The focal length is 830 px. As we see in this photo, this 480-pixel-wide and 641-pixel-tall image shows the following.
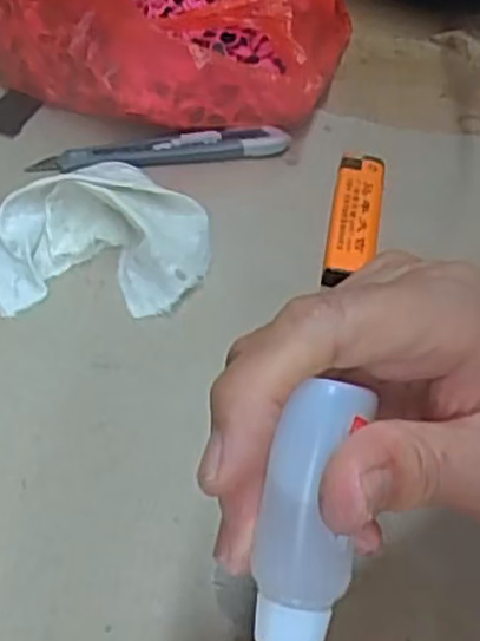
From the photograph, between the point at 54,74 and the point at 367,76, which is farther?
the point at 367,76

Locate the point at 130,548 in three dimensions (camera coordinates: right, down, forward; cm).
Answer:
(-4.1, 8.4, 31.4)

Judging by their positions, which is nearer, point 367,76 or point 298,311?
point 298,311

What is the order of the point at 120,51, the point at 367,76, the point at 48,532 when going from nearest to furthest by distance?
1. the point at 48,532
2. the point at 120,51
3. the point at 367,76

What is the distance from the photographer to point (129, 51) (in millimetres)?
417

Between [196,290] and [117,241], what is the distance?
1.86 inches

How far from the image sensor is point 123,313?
0.376 metres

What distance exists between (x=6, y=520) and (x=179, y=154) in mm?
204

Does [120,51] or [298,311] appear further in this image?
[120,51]

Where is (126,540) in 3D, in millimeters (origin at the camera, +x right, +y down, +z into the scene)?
(-42, 81, 316)

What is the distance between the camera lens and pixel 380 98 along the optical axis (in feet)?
1.558

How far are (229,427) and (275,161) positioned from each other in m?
0.271

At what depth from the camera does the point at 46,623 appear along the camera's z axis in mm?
296

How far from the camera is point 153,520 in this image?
0.321 metres

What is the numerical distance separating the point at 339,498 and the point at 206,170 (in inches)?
10.88

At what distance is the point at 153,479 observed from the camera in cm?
33.1

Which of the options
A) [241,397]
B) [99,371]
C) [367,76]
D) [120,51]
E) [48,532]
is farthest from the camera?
[367,76]

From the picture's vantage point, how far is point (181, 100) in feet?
1.402

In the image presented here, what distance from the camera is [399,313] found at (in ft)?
0.631

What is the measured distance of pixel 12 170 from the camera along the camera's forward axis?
43.5 centimetres

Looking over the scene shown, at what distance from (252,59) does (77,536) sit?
0.257 meters

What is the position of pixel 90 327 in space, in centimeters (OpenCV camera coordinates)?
(-6.7, 0.3, 37.1)

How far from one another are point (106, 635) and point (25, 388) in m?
0.108
